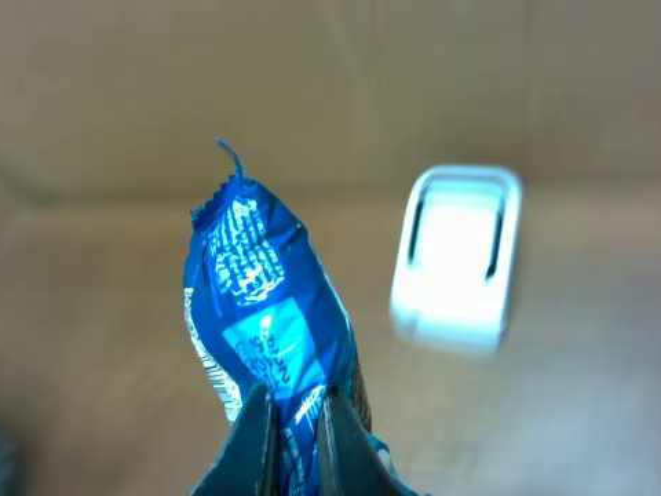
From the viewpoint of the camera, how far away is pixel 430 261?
15.08 inches

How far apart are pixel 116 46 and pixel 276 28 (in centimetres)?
17.4

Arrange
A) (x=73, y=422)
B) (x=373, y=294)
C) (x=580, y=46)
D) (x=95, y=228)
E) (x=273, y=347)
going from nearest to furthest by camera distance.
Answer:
(x=273, y=347)
(x=580, y=46)
(x=373, y=294)
(x=73, y=422)
(x=95, y=228)

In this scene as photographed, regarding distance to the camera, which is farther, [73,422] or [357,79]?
[73,422]

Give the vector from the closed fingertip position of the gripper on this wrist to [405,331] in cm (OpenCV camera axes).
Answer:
(7.8, 4.5, 33.9)

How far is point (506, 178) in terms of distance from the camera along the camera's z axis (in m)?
0.38

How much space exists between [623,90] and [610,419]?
0.25 metres

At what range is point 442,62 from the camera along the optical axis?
0.37 meters

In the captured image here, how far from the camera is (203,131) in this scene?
50.8cm

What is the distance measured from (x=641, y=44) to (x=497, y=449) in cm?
31.2

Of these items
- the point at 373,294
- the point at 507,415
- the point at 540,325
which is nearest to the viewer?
the point at 507,415

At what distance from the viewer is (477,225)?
374mm

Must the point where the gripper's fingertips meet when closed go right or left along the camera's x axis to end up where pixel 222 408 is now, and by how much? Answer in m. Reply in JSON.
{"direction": "left", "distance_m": 0.105}

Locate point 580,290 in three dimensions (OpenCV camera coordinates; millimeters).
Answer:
(215, 36, 401)

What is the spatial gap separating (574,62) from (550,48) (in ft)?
0.07

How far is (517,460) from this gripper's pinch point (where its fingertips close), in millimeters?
323

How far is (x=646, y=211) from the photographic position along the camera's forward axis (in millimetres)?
417

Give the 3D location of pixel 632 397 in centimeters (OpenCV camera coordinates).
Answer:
(22.4, 11.1, 34.8)

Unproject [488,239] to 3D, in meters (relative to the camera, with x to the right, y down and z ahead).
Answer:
(0.125, -0.007, 0.368)

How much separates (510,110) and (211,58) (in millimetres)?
274

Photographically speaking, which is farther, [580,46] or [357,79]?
[357,79]

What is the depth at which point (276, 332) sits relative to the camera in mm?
87

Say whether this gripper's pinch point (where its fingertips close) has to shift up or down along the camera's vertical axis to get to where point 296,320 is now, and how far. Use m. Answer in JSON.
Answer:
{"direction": "up", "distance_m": 0.020}

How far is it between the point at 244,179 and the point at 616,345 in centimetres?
37.7

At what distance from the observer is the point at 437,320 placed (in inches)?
15.20

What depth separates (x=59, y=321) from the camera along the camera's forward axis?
0.61 meters

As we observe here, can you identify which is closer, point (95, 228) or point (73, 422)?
point (73, 422)
